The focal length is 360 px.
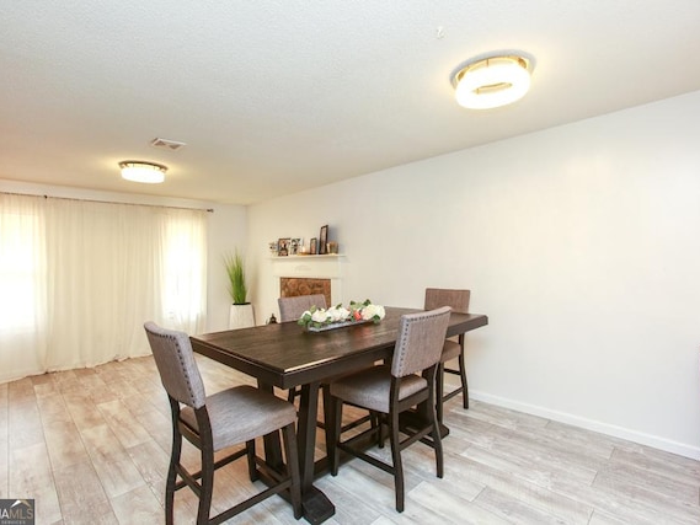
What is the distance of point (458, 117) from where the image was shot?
8.19 feet

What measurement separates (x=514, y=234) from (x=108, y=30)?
9.46 feet

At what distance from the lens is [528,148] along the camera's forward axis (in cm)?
286

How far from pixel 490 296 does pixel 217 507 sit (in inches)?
97.4

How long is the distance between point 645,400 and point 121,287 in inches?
219

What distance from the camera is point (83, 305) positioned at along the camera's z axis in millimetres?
4455

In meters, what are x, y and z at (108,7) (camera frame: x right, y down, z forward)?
(-0.92, -0.97, 1.36)

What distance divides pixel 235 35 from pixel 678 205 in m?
2.75

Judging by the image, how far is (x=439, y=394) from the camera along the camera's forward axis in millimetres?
2553

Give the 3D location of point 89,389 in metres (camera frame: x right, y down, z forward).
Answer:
(-2.68, 1.30, 3.65)

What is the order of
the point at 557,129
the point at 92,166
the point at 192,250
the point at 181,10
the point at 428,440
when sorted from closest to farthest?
the point at 181,10 → the point at 428,440 → the point at 557,129 → the point at 92,166 → the point at 192,250

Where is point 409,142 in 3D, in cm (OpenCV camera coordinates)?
(50, -101, 299)

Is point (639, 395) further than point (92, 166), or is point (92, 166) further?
point (92, 166)

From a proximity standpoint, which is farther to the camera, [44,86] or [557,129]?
[557,129]

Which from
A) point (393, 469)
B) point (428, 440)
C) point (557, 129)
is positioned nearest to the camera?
point (393, 469)

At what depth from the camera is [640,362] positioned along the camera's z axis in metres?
2.39

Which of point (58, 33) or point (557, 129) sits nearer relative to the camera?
point (58, 33)

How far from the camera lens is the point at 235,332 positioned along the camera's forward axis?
7.46 ft

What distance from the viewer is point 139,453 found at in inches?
94.0

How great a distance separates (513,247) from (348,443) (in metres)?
1.99

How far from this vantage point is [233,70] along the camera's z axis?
6.01 ft

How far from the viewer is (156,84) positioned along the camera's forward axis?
6.40ft

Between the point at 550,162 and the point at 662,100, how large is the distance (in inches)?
27.9
